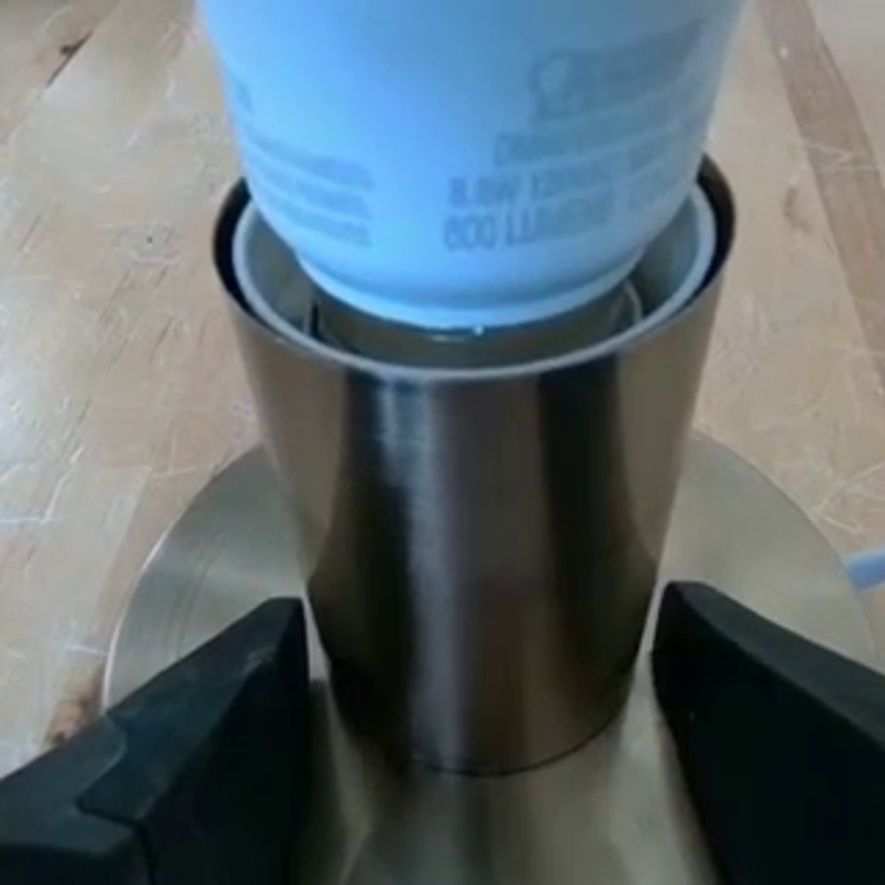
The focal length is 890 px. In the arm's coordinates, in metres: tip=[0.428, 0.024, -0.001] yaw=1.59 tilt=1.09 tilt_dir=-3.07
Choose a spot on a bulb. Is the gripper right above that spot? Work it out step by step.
Bulb: pixel (471, 134)
Going straight down, the gripper lands at: (489, 702)
Offset right in the image ≈ 0.000 m
Offset up in the image ≈ -0.007 m, after correcting for the viewing angle (in raw pixels, the point is above the landing spot)
Image right, in the arm's axes = (cos(yaw), sin(yaw)) = (cos(1.59), sin(1.59)) = (-0.019, 1.000)
Image up, in the arm's axes = (-sin(yaw), cos(yaw)) = (-1.000, -0.019)
Move = offset right · image right + offset up · image up = 0.000 · (-0.019, 1.000) + (-0.007) · (-1.000, -0.019) = (0.007, 0.000) m
New position = tip + move = (0.428, 0.024) + (0.007, 0.000) = (0.435, 0.024) m
Length of the move = √(0.007² + 0.000²) = 0.007 m
Lined up (within 0.02 m)? 0.007 < 0.02, so yes
